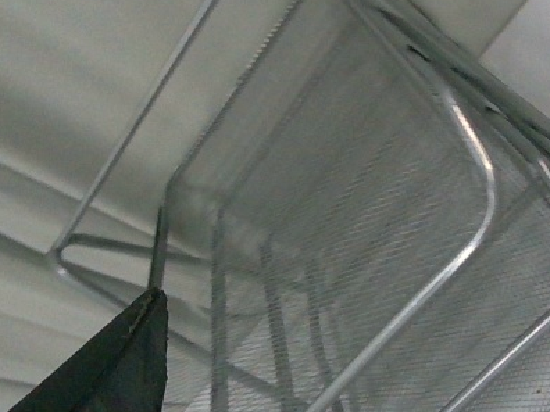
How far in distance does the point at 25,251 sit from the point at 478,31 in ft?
1.560

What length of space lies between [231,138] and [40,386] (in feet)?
1.469

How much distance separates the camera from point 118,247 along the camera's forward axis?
1.559 feet

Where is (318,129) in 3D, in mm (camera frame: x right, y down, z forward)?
(43, -74, 529)

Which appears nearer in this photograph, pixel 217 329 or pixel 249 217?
pixel 217 329

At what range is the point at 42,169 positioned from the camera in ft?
1.620

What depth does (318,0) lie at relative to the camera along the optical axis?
0.454 meters

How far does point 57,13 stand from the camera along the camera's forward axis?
0.432m

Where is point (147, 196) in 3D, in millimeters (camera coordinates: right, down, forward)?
(-118, -10, 534)

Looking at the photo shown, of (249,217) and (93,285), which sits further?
(249,217)

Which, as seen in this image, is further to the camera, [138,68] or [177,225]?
[177,225]

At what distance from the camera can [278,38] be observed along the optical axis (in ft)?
1.538

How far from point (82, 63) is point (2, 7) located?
0.068 meters

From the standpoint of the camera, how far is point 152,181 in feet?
1.729

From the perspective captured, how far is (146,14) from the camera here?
0.443 m

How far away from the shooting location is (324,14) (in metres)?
0.463

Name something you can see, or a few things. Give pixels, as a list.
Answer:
- rack (353,244)

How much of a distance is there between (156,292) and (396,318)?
5.55 inches
